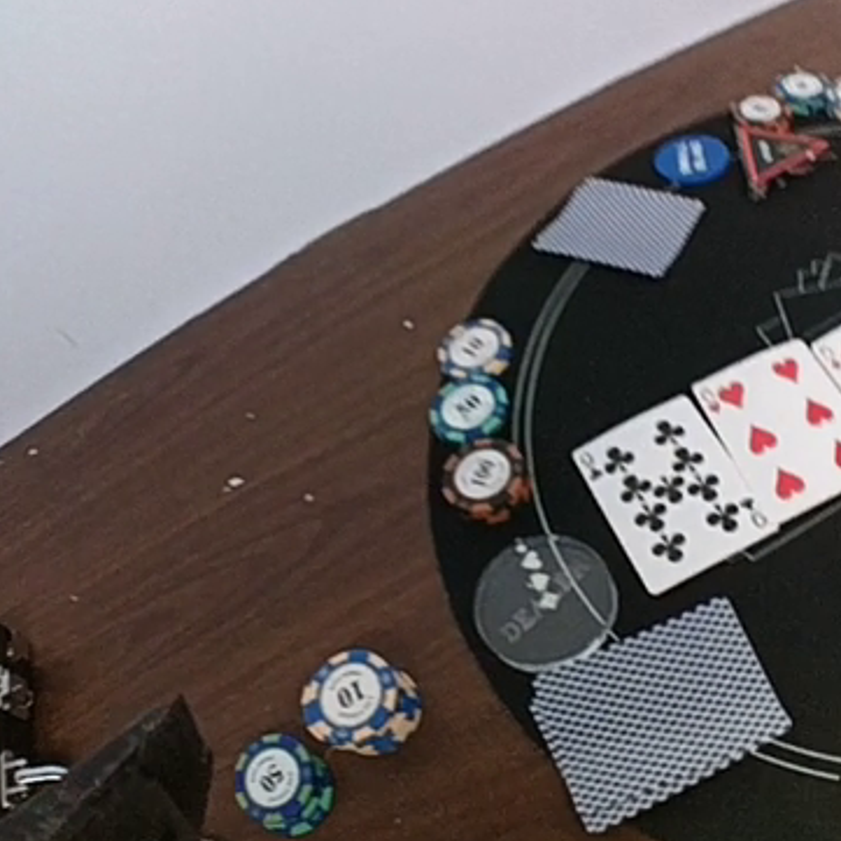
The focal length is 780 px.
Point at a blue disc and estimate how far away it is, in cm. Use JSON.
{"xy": [695, 159], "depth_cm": 48.0}
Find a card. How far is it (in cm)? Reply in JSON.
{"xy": [788, 427], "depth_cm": 34.1}
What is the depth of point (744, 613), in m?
0.293
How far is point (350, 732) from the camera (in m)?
0.284
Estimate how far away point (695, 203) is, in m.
0.453
